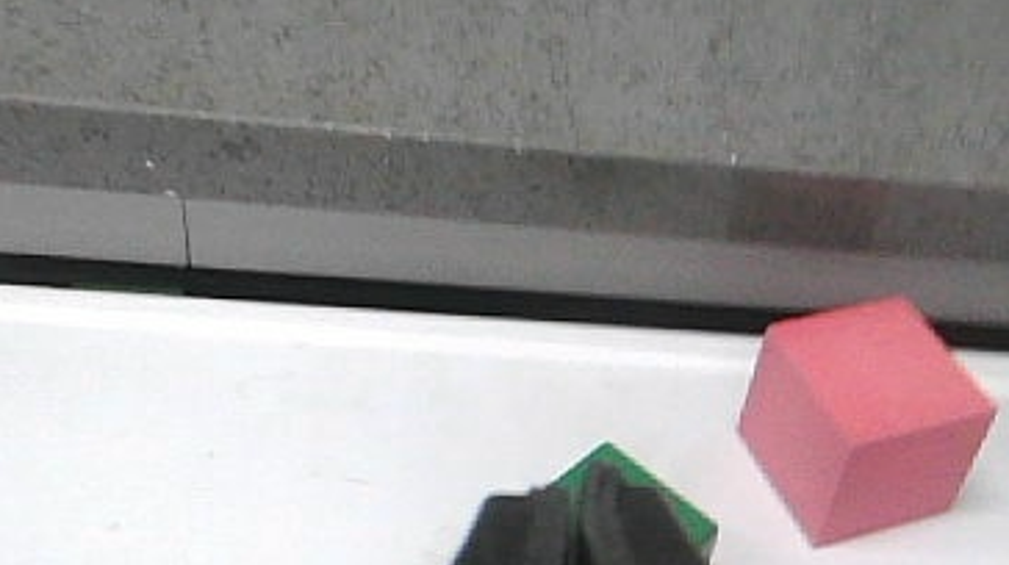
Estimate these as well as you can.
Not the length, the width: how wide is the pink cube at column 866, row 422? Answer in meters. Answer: My estimate is 0.087 m.
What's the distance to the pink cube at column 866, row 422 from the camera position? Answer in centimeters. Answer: Close to 46.3 cm.
